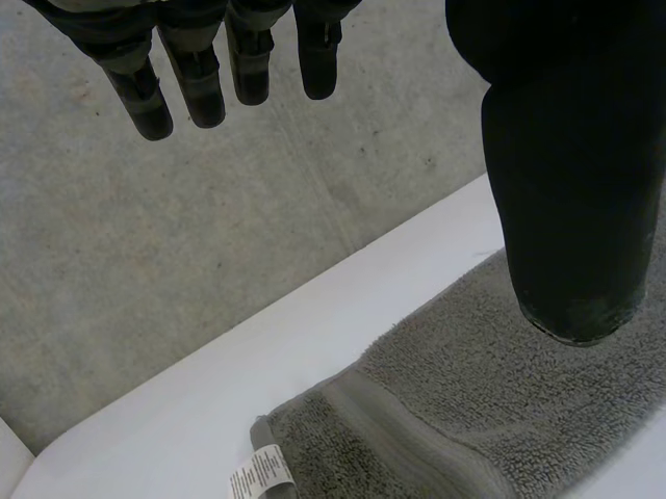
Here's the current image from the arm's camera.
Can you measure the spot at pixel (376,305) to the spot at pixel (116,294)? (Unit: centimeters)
39.0 cm

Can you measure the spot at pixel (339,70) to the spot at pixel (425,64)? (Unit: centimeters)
16.8 cm

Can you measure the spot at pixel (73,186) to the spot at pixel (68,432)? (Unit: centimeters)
35.4 cm

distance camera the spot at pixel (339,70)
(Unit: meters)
0.683 m

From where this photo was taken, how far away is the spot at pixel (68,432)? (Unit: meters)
0.582 m

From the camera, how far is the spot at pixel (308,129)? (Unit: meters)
0.676 m

